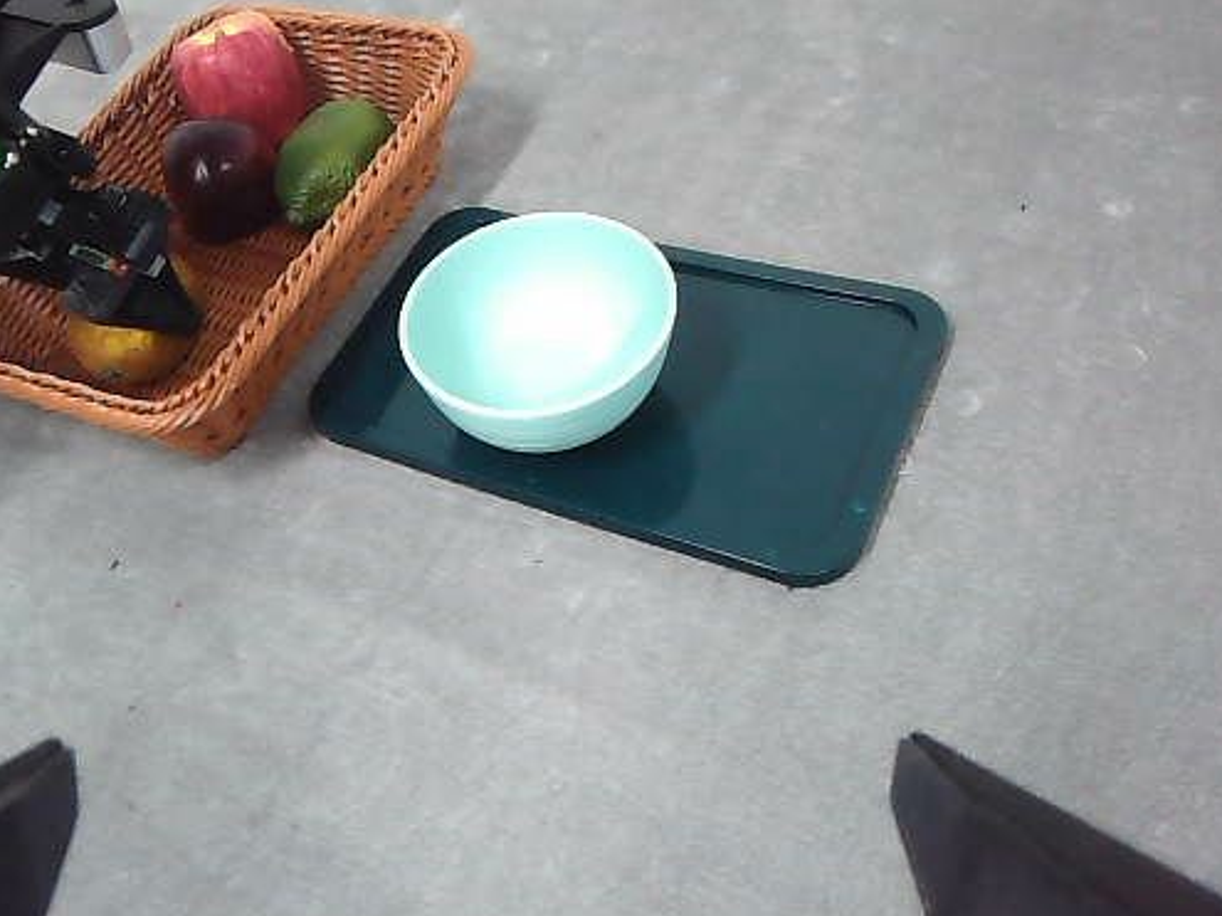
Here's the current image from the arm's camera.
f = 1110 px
(1) Please give distance of the basket located at (267, 337) from the green fruit located at (324, 154).
Solution: 0.122 metres
(2) Can you estimate how long the green fruit is?
Solution: 0.074 metres
(3) How far from the camera would you say the green fruit is?
Solution: 0.563 metres
(4) Checking: how far is the basket from my camera right now?
Solution: 0.498 metres
(5) Which is the more distant of the desk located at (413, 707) and the red apple?
Solution: the red apple
